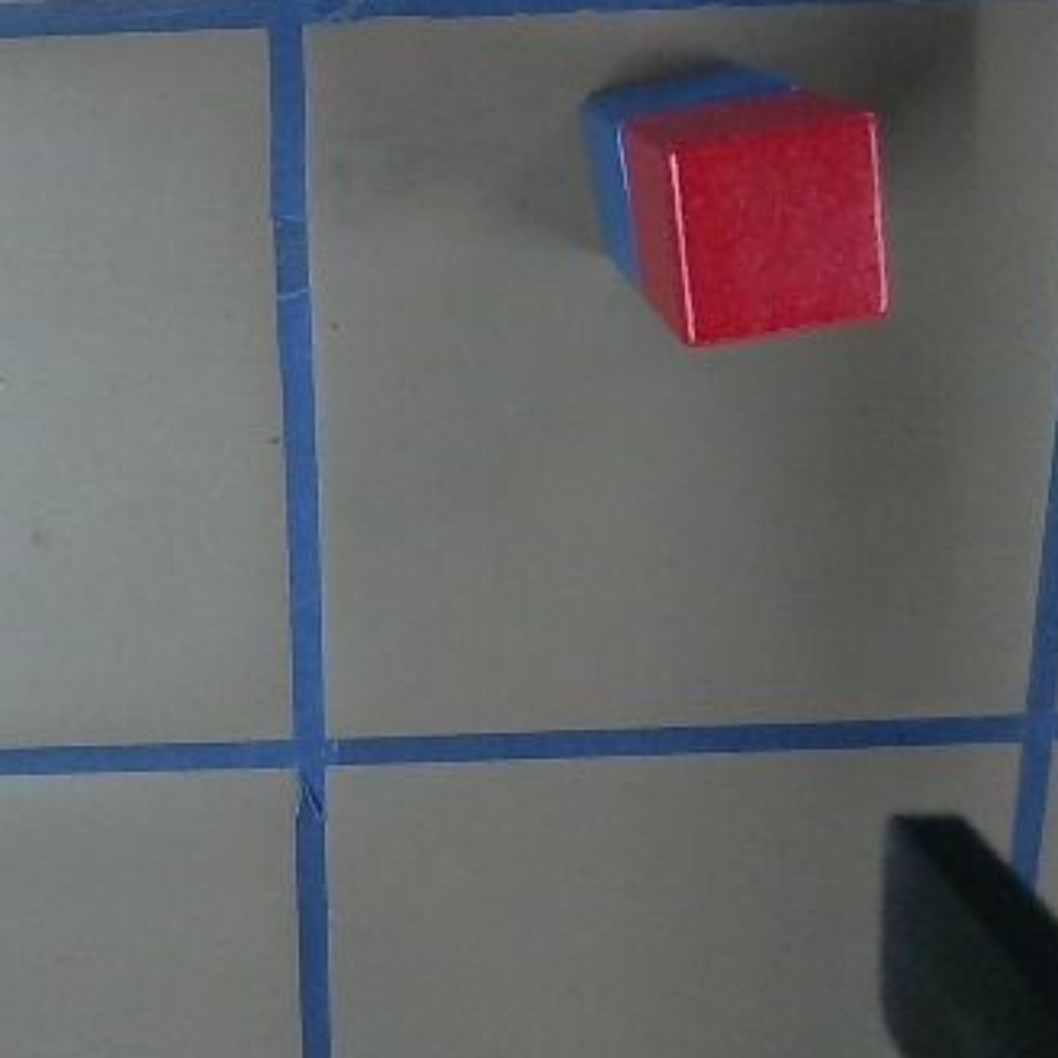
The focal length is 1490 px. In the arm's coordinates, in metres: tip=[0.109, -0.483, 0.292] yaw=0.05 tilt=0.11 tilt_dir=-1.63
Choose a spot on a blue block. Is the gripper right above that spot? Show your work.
Blue block: at (712, 85)
Going straight down, the gripper lands at: (363, 317)
Error right in the image ≈ 0.096 m
Error up in the image ≈ 0.069 m
Image right, in the arm's axes = (cos(yaw), sin(yaw)) = (cos(0.05), sin(0.05)) = (0.999, 0.050)
Image up, in the arm's axes = (-sin(yaw), cos(yaw)) = (-0.050, 0.999)
Move = error right × image right + error up × image up = 0.096 × (0.999, 0.050) + 0.069 × (-0.050, 0.999) = (0.092, 0.074) m
Goal = tip + move = (0.109, -0.483) + (0.092, 0.074) = (0.201, -0.409) m
Length of the move = √(0.092² + 0.074²) = 0.118 m
Lined up (within 0.02 m)? 0.118 ≥ 0.02, so no
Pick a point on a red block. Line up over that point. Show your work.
Red block: at (757, 191)
Going straight down, the gripper lands at: (363, 317)
Error right in the image ≈ 0.090 m
Error up in the image ≈ 0.049 m
Image right, in the arm's axes = (cos(yaw), sin(yaw)) = (cos(0.05), sin(0.05)) = (0.999, 0.050)
Image up, in the arm's axes = (-sin(yaw), cos(yaw)) = (-0.050, 0.999)
Move = error right × image right + error up × image up = 0.090 × (0.999, 0.050) + 0.049 × (-0.050, 0.999) = (0.087, 0.053) m
Goal = tip + move = (0.109, -0.483) + (0.087, 0.053) = (0.196, -0.430) m
Length of the move = √(0.087² + 0.053²) = 0.102 m
Lined up already (within 0.02 m)? 0.102 ≥ 0.02, so no
